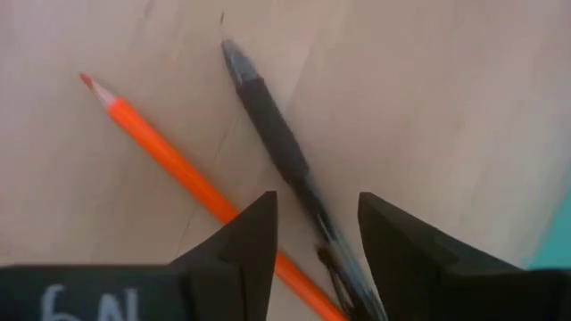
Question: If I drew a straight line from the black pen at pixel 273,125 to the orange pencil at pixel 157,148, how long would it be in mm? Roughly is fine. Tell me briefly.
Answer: 43mm

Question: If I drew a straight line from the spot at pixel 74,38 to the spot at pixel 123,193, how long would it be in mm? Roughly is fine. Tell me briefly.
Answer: 56mm

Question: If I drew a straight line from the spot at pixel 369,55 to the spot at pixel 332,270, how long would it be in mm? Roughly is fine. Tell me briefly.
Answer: 93mm

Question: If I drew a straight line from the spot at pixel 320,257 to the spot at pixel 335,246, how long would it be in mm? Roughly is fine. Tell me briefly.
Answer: 8mm

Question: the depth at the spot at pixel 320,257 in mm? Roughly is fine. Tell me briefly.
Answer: 126mm or so.

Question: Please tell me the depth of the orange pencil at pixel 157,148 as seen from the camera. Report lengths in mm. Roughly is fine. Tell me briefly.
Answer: About 104mm from the camera.

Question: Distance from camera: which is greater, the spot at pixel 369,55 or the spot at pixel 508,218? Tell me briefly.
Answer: The spot at pixel 508,218, I'd say.

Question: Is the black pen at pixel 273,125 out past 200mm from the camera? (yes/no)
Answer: No

